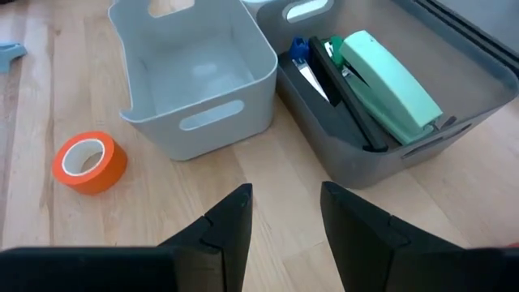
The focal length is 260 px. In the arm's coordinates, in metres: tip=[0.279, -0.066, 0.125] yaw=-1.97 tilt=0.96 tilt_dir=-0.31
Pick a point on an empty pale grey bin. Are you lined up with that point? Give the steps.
Empty pale grey bin: at (195, 81)
Going straight down, the gripper lands at: (292, 258)
Error right in the image ~ -0.109 m
Error up in the image ~ 0.208 m
Image right, in the arm's axes = (cos(yaw), sin(yaw)) = (cos(-1.97), sin(-1.97)) = (-0.389, -0.921)
Image up, in the arm's axes = (-sin(yaw), cos(yaw)) = (0.921, -0.389)
Move = error right * image right + error up * image up = -0.109 * (-0.389, -0.921) + 0.208 * (0.921, -0.389) = (0.234, 0.019) m
Goal = tip + move = (0.279, -0.066) + (0.234, 0.019) = (0.513, -0.047) m
Length of the move = sqrt(0.234**2 + 0.019**2) = 0.235 m
Lined up (within 0.02 m)? 0.235 >= 0.02, so no
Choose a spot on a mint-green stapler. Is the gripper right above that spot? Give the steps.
Mint-green stapler: at (388, 83)
Going straight down, the gripper lands at: (292, 258)
Error right in the image ~ 0.096 m
Error up in the image ~ 0.136 m
Image right, in the arm's axes = (cos(yaw), sin(yaw)) = (cos(-1.97), sin(-1.97)) = (-0.389, -0.921)
Image up, in the arm's axes = (-sin(yaw), cos(yaw)) = (0.921, -0.389)
Move = error right * image right + error up * image up = 0.096 * (-0.389, -0.921) + 0.136 * (0.921, -0.389) = (0.088, -0.141) m
Goal = tip + move = (0.279, -0.066) + (0.088, -0.141) = (0.367, -0.207) m
Length of the move = sqrt(0.088**2 + (-0.141)**2) = 0.166 m
Lined up (within 0.02 m)? 0.166 >= 0.02, so no
